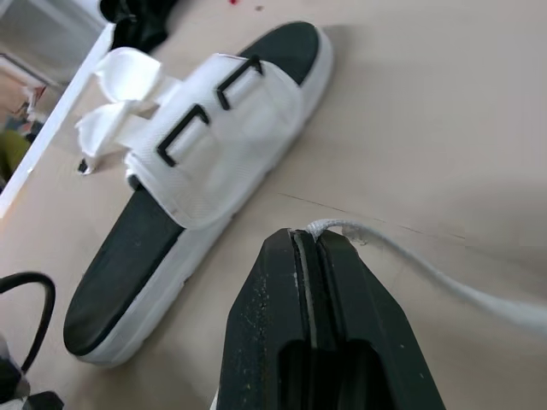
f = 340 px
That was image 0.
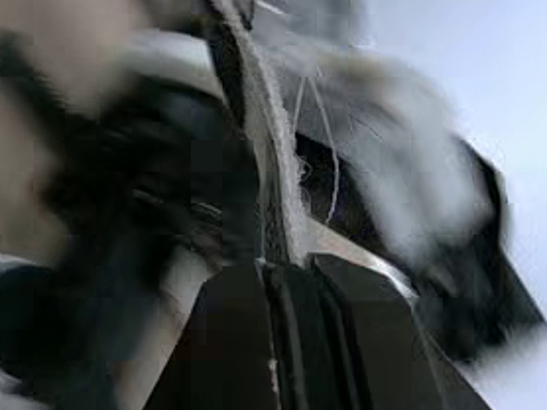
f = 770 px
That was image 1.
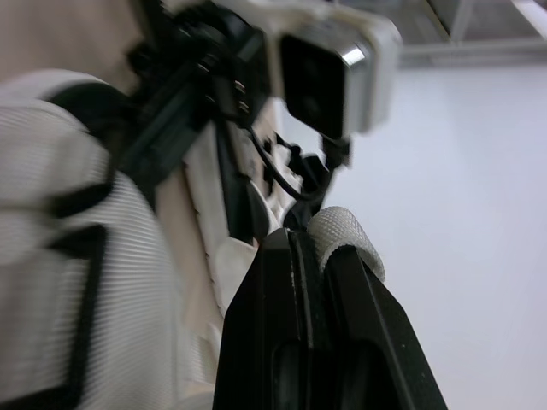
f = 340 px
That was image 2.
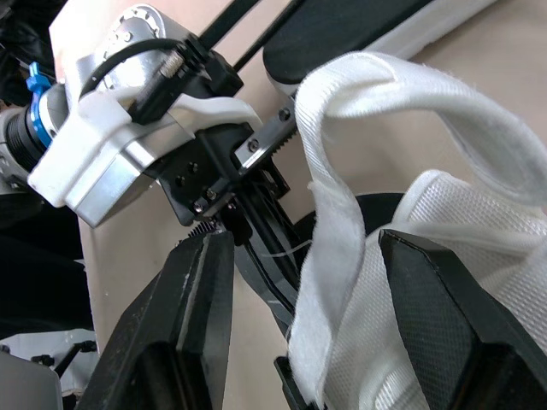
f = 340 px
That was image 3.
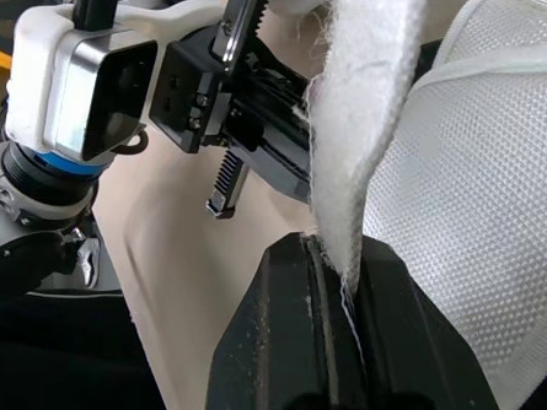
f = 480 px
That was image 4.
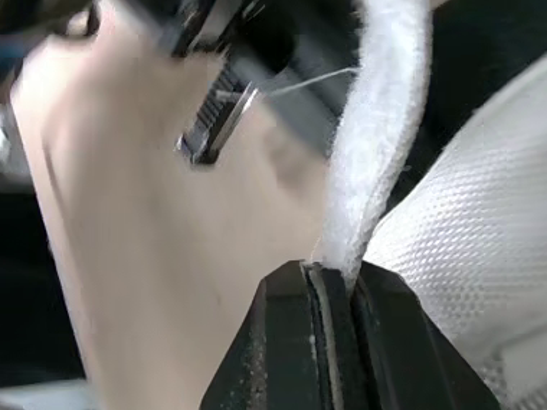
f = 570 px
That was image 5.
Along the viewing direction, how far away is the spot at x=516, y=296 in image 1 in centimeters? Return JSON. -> {"estimate_cm": 87.7}
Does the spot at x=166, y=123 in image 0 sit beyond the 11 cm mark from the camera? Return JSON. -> {"estimate": true}
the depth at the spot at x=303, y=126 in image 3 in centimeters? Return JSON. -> {"estimate_cm": 8.6}
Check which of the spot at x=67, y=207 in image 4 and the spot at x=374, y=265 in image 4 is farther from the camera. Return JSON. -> {"estimate": "spot at x=67, y=207 in image 4"}
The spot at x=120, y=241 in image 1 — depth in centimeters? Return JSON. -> {"estimate_cm": 19.8}
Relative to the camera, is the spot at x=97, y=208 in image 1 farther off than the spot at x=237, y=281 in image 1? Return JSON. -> {"estimate": true}
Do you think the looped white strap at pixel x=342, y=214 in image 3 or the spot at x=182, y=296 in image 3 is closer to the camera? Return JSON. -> {"estimate": "spot at x=182, y=296 in image 3"}
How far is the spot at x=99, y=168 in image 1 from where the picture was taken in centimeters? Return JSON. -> {"estimate_cm": 20.0}
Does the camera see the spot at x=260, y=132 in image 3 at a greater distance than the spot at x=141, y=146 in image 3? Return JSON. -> {"estimate": true}
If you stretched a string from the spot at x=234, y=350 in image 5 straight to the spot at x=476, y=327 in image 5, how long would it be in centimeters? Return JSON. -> {"estimate_cm": 4.6}
